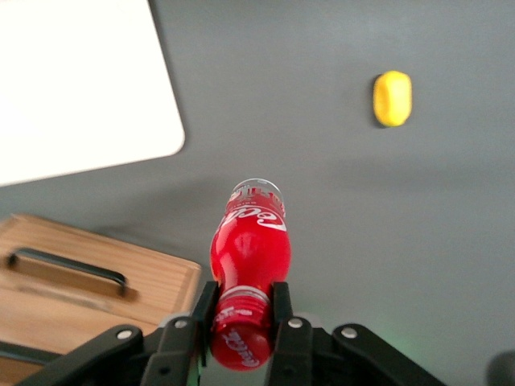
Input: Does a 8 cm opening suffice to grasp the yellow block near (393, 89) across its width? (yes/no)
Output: Yes.
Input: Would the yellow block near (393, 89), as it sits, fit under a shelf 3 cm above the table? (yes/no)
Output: No.
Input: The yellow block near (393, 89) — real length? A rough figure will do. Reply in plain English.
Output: The length of the yellow block near (393, 89) is about 8 cm.
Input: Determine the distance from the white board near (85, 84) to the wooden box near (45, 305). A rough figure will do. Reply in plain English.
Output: As the crow flies, the white board near (85, 84) to the wooden box near (45, 305) is 32 cm.
